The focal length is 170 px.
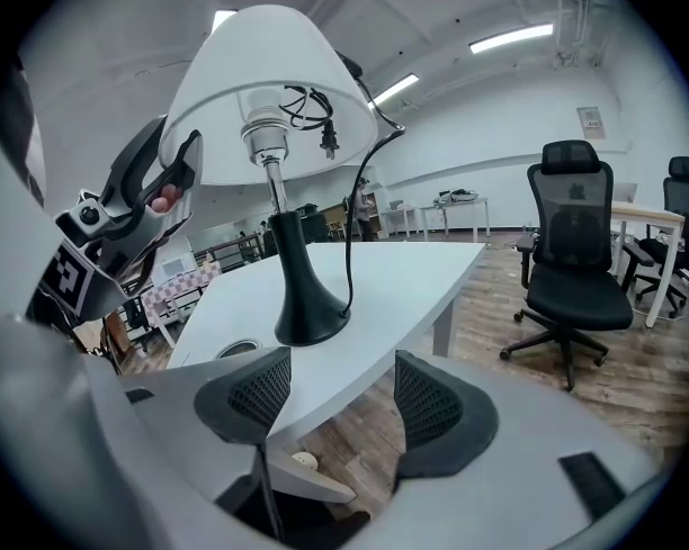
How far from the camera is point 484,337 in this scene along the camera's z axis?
3.026 feet

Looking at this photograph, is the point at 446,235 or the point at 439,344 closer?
the point at 439,344

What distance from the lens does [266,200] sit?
198.56 inches

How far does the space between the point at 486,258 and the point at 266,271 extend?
8.620 feet

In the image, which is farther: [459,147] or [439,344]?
[459,147]

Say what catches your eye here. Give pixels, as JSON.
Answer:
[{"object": "black office chair", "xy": [571, 266]}]

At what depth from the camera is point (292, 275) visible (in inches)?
7.55

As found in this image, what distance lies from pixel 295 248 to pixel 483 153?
4306 mm

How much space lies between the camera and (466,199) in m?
2.207

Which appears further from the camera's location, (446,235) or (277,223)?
(446,235)

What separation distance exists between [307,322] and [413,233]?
4760 mm

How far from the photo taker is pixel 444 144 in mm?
2834

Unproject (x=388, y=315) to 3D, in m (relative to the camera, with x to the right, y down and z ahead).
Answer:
(0.054, 0.049, 0.199)

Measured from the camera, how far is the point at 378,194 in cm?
452.9

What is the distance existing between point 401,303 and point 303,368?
0.463 ft

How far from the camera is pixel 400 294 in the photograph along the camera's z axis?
0.783 feet

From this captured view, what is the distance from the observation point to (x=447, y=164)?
302.7 centimetres

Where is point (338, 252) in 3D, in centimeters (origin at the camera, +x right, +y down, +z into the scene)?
(-2.2, -8.2, 60.9)
